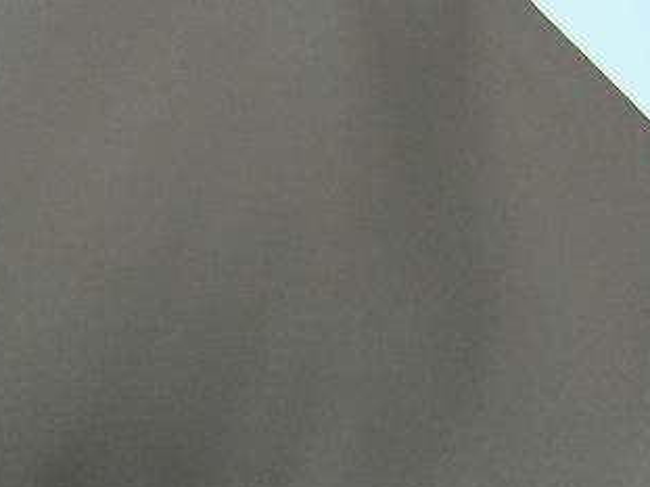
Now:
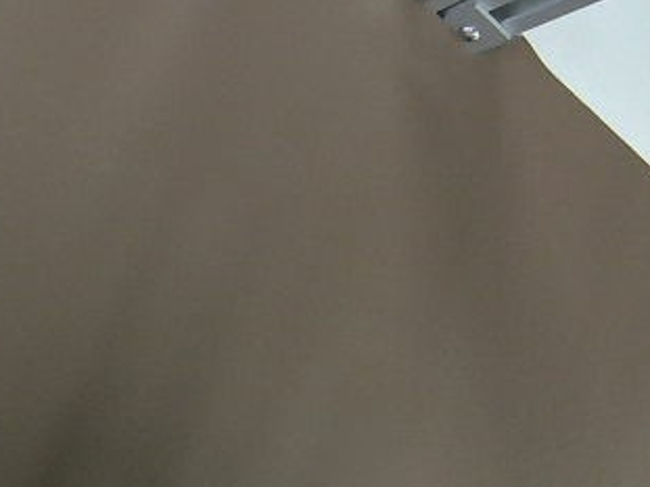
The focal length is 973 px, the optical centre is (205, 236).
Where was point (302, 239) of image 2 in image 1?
[218, 178]
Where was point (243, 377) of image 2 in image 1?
[133, 345]
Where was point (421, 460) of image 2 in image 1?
[367, 457]
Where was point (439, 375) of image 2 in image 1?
[393, 352]
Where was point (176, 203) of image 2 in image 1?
[49, 123]
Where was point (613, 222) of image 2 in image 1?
[606, 182]
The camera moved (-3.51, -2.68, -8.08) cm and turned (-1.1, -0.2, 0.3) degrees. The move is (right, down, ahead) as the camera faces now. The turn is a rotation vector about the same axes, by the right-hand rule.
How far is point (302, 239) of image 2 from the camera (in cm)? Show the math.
Match in image 1: (218, 178)
Lens distortion: small
Without the rotation = (218, 178) rotated by (1.1, 0.2, -0.3) degrees = (221, 159)
Shift in x = 221 - 302 = -81 px
Pixels from centre = 221 - 205 = 16 px
Depth = (focal length * move right - pixels from centre * move ahead) / shift = (973 * (-3.51) - 16 * (-8.08)) / (-81) = (-3415.23 - (-129.28)) / (-81) = -3285.95 / (-81) = 40.6 cm
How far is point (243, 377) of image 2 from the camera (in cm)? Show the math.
Match in image 1: (133, 345)
Lens distortion: small
Without the rotation = (133, 345) rotated by (1.1, 0.2, -0.3) degrees = (137, 326)
Shift in x = 137 - 243 = -106 px
Pixels from centre = 137 - 205 = -68 px
Depth = (focal length * move right - pixels from centre * move ahead) / shift = (973 * (-3.51) - (-68) * (-8.08)) / (-106) = (-3415.23 - 549.44) / (-106) = -3964.67 / (-106) = 37.4 cm
